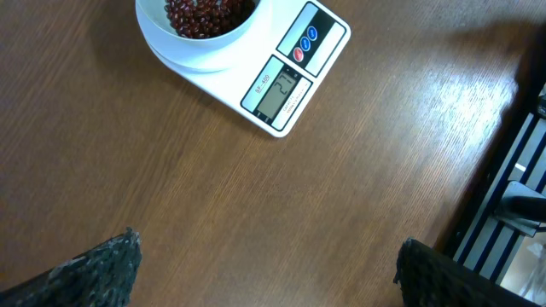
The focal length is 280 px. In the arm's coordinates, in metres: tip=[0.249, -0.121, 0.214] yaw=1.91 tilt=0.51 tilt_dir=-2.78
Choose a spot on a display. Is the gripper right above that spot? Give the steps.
Display: pixel (285, 82)
Spot straight below the gripper: (274, 194)
Gap right in the image: about 0.010 m
Gap up in the image: about 0.126 m
Image right, in the arm's axes = (cos(yaw), sin(yaw)) = (cos(1.91), sin(1.91)) = (-0.333, 0.943)
Image up, in the arm's axes = (-sin(yaw), cos(yaw)) = (-0.943, -0.333)
Move = gap right * image right + gap up * image up = 0.010 * (-0.333, 0.943) + 0.126 * (-0.943, -0.333) = (-0.122, -0.033) m
New position = tip + move = (0.249, -0.121) + (-0.122, -0.033) = (0.127, -0.154) m
Length of the move = sqrt((-0.122)^2 + (-0.033)^2) = 0.126 m
Lined up (within 0.02 m)? 0.126 >= 0.02, so no
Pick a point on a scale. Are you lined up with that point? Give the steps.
Scale: pixel (262, 72)
Spot straight below the gripper: (274, 194)
Gap right in the image: about -0.015 m
Gap up in the image: about 0.134 m
Image right, in the arm's axes = (cos(yaw), sin(yaw)) = (cos(1.91), sin(1.91)) = (-0.333, 0.943)
Image up, in the arm's axes = (-sin(yaw), cos(yaw)) = (-0.943, -0.333)
Move = gap right * image right + gap up * image up = -0.015 * (-0.333, 0.943) + 0.134 * (-0.943, -0.333) = (-0.121, -0.059) m
New position = tip + move = (0.249, -0.121) + (-0.121, -0.059) = (0.128, -0.180) m
Length of the move = sqrt((-0.121)^2 + (-0.059)^2) = 0.135 m
Lined up (within 0.02 m)? 0.135 >= 0.02, so no
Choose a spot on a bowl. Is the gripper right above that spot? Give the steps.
Bowl: pixel (159, 17)
Spot straight below the gripper: (274, 194)
Gap right in the image: about -0.112 m
Gap up in the image: about 0.172 m
Image right, in the arm's axes = (cos(yaw), sin(yaw)) = (cos(1.91), sin(1.91)) = (-0.333, 0.943)
Image up, in the arm's axes = (-sin(yaw), cos(yaw)) = (-0.943, -0.333)
Move = gap right * image right + gap up * image up = -0.112 * (-0.333, 0.943) + 0.172 * (-0.943, -0.333) = (-0.125, -0.163) m
New position = tip + move = (0.249, -0.121) + (-0.125, -0.163) = (0.124, -0.284) m
Length of the move = sqrt((-0.125)^2 + (-0.163)^2) = 0.205 m
Lined up (within 0.02 m)? 0.205 >= 0.02, so no
